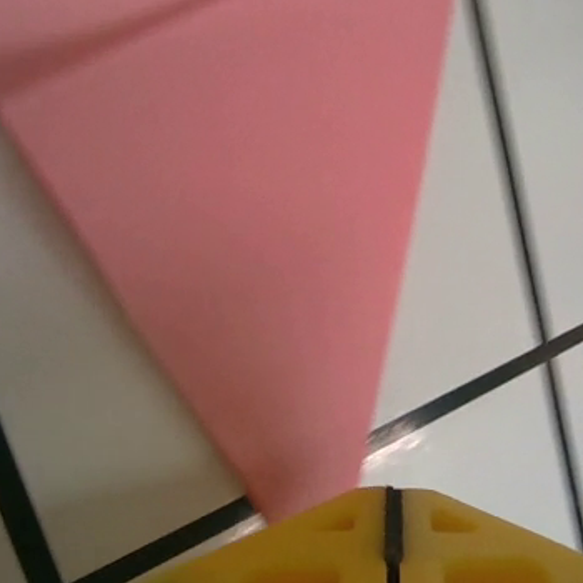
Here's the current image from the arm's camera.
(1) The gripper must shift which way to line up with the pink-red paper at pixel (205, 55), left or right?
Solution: Left!
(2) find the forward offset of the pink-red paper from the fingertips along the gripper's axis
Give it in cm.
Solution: It's 3.6 cm.
